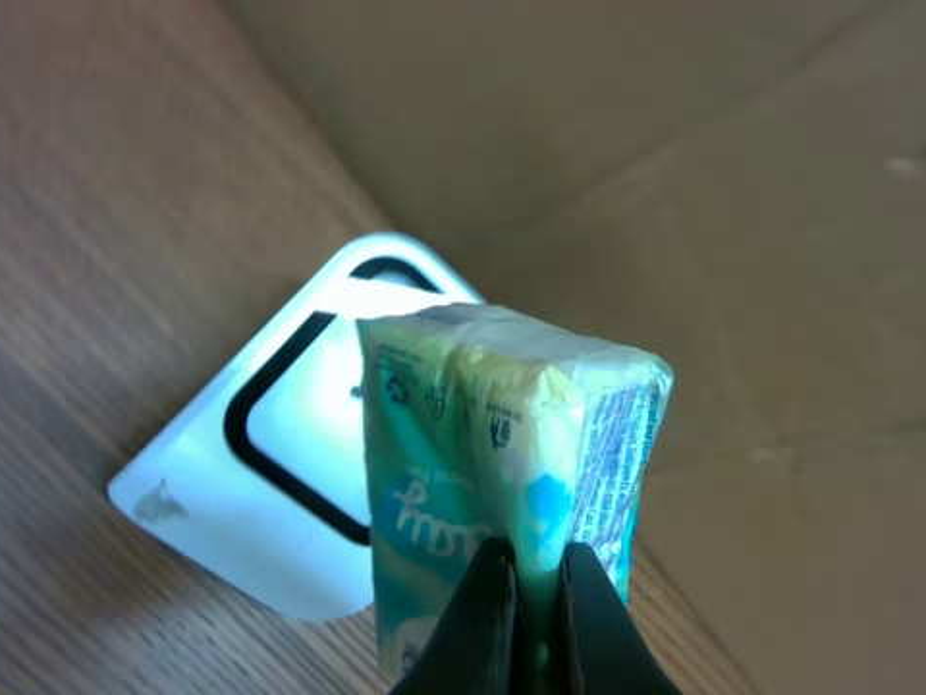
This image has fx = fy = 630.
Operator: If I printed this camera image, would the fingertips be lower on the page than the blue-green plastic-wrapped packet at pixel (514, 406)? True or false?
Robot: True
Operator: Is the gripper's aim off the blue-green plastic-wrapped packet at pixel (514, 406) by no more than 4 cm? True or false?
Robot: True
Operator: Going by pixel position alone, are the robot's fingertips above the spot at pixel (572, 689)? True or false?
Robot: True
